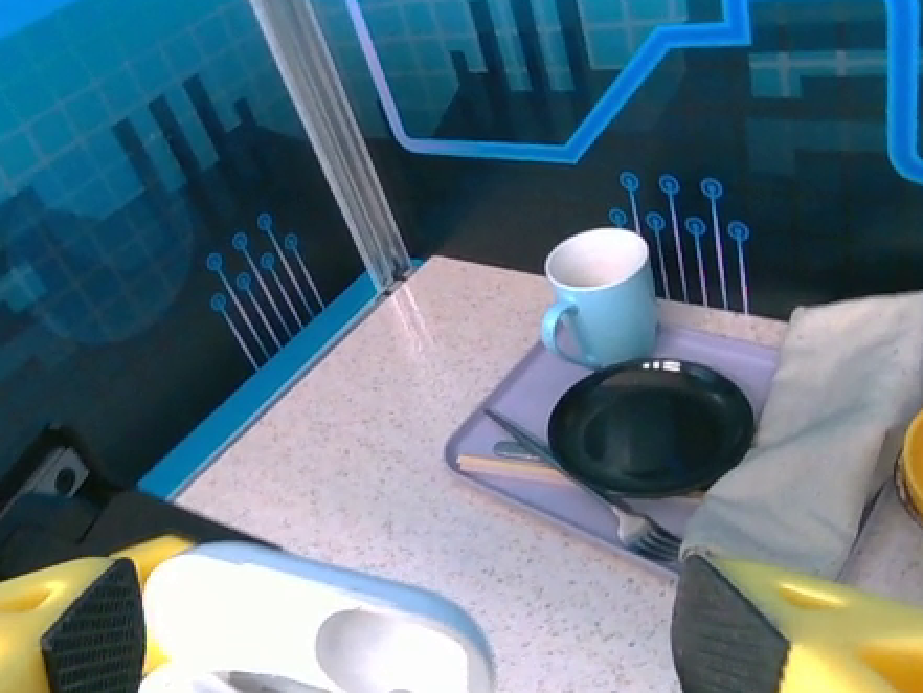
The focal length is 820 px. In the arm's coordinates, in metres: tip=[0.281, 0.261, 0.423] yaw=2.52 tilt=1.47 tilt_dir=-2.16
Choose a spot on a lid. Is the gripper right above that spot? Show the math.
Lid: at (390, 647)
Spot straight below the gripper: below the image
Gap right in the image ~ -0.013 m
Gap up in the image ~ 0.016 m
Image right, in the arm's axes = (cos(yaw), sin(yaw)) = (cos(2.52), sin(2.52)) = (-0.813, 0.582)
Image up, in the arm's axes = (-sin(yaw), cos(yaw)) = (-0.582, -0.813)
Move = gap right * image right + gap up * image up = -0.013 * (-0.813, 0.582) + 0.016 * (-0.582, -0.813) = (0.001, -0.021) m
Target = tip + move = (0.281, 0.261) + (0.001, -0.021) = (0.282, 0.240) m
Length of the move = sqrt(0.001**2 + (-0.021)**2) = 0.021 m
Lined up (within 0.02 m)? 0.021 >= 0.02, so no
